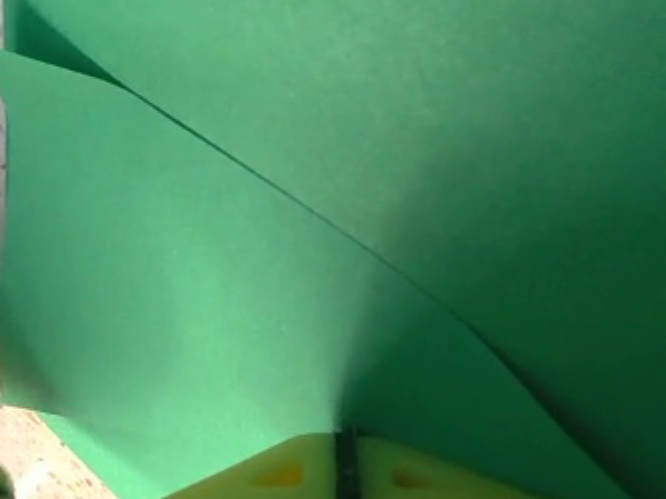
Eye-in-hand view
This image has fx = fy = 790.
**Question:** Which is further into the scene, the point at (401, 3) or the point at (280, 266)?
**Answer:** the point at (280, 266)

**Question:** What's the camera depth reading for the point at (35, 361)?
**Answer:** 5.4 inches

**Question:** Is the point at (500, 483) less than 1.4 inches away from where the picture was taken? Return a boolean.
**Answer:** false

